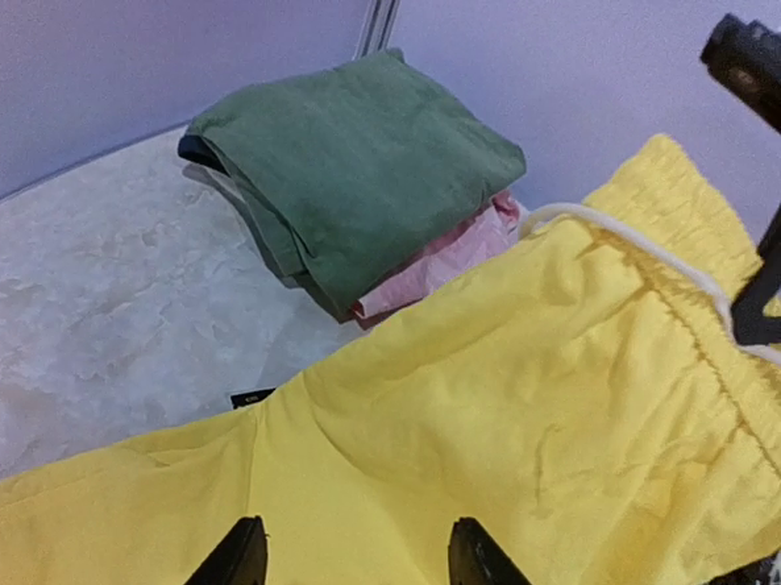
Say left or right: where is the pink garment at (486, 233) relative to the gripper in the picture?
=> right
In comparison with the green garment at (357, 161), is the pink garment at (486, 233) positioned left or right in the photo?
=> right
